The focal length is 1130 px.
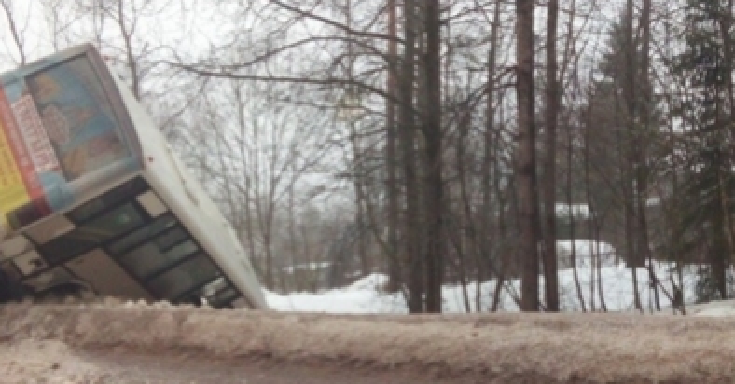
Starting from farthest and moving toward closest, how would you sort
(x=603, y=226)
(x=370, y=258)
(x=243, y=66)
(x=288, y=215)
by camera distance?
(x=288, y=215), (x=370, y=258), (x=603, y=226), (x=243, y=66)

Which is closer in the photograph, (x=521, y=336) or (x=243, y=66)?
(x=521, y=336)

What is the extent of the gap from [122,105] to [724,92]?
11.9 m

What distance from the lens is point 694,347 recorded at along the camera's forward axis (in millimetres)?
8314

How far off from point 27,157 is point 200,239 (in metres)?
2.28

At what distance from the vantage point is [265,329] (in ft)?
35.1

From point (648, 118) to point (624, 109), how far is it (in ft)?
1.57

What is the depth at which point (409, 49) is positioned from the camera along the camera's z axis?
18.8 m

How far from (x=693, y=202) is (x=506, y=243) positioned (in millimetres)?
4545

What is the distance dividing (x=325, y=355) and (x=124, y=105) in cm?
402

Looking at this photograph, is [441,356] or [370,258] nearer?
[441,356]

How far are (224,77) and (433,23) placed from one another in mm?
3465

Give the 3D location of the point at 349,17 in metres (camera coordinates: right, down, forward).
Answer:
(-0.29, -2.91, 18.72)

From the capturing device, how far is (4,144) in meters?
12.2

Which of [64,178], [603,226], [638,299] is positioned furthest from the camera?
[603,226]

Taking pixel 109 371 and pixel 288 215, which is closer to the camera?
pixel 109 371

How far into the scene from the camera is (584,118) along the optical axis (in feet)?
74.2

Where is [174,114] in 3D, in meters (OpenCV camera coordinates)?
(-3.69, -1.48, 21.63)

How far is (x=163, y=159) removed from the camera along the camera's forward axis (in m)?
13.5

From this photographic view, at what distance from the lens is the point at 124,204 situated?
1236 cm

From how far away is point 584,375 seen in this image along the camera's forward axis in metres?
8.50

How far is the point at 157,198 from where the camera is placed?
12403 mm

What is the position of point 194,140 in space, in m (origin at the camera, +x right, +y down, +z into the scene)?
(-7.88, -2.35, 51.67)
